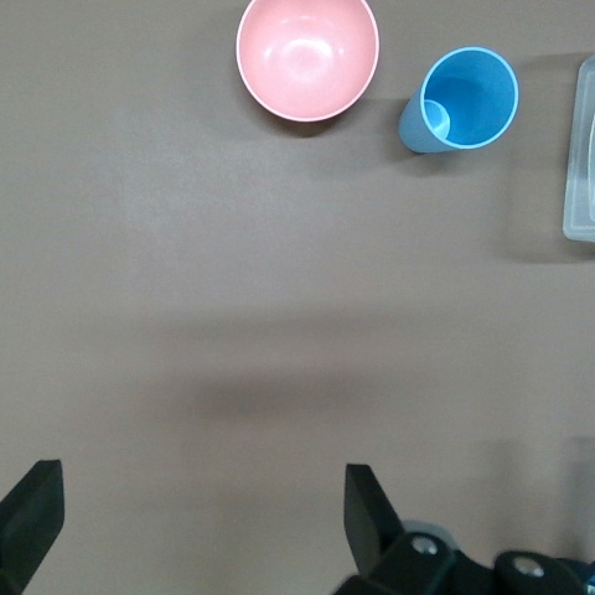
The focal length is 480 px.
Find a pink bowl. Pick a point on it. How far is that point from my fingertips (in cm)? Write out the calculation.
Where the fingertips would meet: at (208, 474), depth ≈ 16.4 cm
Pink bowl: at (308, 56), depth ≈ 48.9 cm
Ahead = object depth − fingertip depth = 48.9 − 16.4 = 32.5 cm
Right of the fingertips ≈ 8.1 cm
Down from the fingertips ≈ -30.9 cm
Distance = √(ahead² + right² + down²) = √(32.5² + 8.1² + (-30.9)²) = 45.6 cm
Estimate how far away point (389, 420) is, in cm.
55.5
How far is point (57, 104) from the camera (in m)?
0.512
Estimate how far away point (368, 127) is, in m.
0.510
